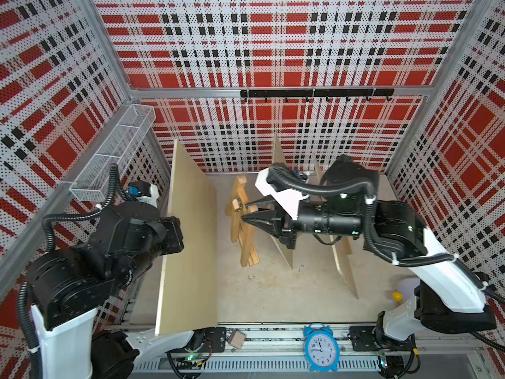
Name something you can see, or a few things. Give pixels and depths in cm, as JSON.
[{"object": "small brown square block", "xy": [237, 339], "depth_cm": 73.6}, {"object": "black hook rail", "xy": [368, 93], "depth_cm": 90.9}, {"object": "blue alarm clock", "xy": [323, 351], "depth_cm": 70.8}]
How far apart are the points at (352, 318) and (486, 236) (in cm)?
49.6
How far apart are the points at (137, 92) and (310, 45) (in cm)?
66.8
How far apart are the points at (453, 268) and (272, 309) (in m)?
0.61
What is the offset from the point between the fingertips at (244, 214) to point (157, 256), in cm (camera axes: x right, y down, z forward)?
-15.8, 7.7, -1.2
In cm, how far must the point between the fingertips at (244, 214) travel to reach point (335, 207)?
17.9
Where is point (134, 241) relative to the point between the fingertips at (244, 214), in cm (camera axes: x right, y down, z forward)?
-14.2, 2.8, -11.2
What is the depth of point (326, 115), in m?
1.03
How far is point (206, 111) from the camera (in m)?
1.00
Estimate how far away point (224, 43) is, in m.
0.80
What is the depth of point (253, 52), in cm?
81.8
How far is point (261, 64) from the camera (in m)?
0.85
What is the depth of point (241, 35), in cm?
77.5
